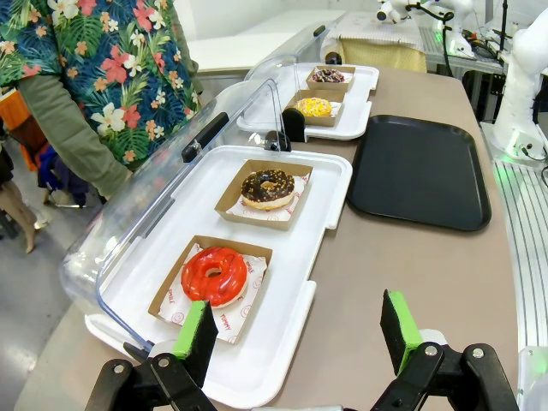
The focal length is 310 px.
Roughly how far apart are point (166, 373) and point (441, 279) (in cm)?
40.5

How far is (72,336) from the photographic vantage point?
4.291ft

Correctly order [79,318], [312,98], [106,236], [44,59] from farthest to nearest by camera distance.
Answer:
[79,318]
[312,98]
[44,59]
[106,236]

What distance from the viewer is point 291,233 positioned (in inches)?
19.11

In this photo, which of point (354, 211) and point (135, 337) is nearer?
point (135, 337)

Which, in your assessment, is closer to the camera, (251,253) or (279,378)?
(279,378)

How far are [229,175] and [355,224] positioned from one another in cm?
27.3

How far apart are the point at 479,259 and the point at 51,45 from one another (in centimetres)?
84.1

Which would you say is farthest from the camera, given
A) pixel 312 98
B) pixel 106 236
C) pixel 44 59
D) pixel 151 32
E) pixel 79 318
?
pixel 79 318

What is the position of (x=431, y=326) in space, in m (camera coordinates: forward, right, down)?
(0.350, 0.195, 0.135)

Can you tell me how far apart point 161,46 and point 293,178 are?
43.5cm

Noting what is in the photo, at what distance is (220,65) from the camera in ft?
3.89

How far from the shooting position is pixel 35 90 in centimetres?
40.5

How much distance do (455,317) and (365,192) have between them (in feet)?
0.88

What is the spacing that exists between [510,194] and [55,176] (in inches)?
109.87

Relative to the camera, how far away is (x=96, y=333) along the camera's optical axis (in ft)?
1.21

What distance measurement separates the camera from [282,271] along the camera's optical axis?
0.44 meters

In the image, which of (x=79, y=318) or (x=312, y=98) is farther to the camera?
(x=79, y=318)

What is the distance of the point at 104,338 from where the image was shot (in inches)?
14.27

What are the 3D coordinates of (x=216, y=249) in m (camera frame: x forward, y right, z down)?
(0.433, -0.091, 0.040)

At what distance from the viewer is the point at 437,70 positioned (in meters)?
1.96

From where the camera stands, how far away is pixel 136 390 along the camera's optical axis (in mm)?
90

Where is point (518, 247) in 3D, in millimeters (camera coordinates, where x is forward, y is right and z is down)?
(563, 549, 59)
